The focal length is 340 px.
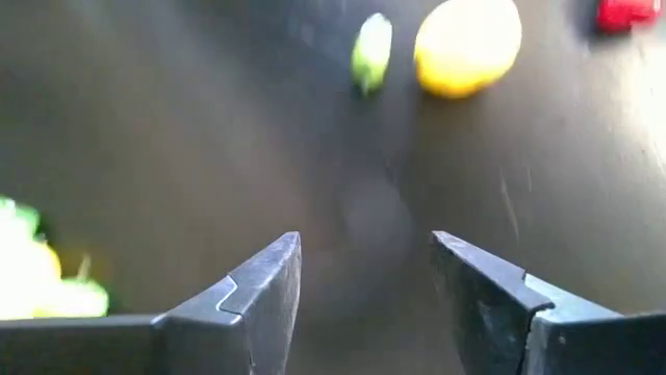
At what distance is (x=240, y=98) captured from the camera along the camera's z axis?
230 millimetres

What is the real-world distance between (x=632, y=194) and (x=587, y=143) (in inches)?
1.68

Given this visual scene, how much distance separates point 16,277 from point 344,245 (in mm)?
173

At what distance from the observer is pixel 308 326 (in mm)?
195

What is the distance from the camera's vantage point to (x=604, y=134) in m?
0.231

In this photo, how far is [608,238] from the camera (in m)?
0.212

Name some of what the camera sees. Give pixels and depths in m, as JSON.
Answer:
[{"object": "lemon", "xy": [467, 46], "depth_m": 0.192}]

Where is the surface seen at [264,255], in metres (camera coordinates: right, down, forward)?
(-0.019, 0.017, 0.085)

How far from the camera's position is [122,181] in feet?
0.701

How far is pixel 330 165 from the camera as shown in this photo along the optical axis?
220mm

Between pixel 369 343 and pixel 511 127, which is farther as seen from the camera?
pixel 511 127

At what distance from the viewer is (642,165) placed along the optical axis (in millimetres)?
226

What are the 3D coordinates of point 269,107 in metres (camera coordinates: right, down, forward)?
(-0.048, -0.055, 0.229)

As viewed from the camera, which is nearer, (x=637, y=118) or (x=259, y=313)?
(x=259, y=313)

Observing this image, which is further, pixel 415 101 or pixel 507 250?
pixel 415 101

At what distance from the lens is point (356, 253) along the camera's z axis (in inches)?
8.10

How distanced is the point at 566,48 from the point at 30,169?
37.8 cm

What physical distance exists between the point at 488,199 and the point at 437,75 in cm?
8.5
